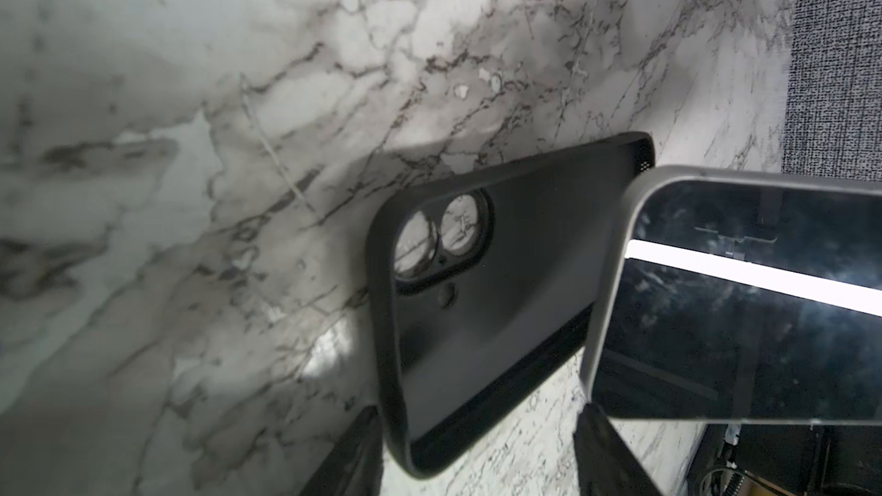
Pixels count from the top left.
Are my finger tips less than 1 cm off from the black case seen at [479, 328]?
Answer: nope
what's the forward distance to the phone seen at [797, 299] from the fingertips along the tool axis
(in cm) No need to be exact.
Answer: 2 cm
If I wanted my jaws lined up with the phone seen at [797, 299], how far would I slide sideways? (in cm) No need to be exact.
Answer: right: 8 cm
